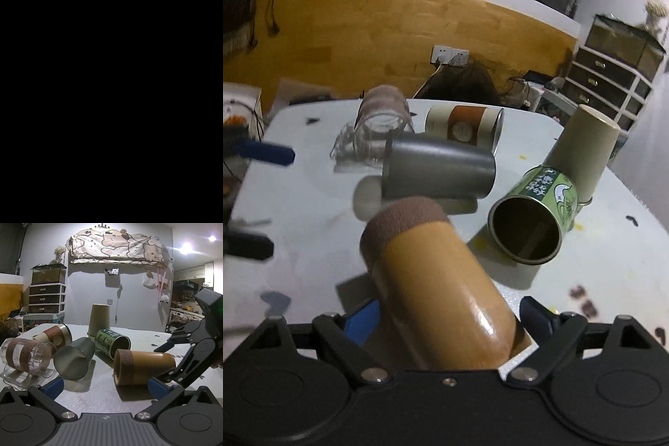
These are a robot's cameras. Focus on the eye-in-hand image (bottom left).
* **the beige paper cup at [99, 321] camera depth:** 15.8 in
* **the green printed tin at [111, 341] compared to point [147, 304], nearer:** The green printed tin at [111, 341]
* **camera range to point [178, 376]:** 6.3 in
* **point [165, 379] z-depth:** 7.2 in
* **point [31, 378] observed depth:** 8.6 in
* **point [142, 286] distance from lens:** 47.9 in
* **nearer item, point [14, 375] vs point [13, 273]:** Point [14, 375]
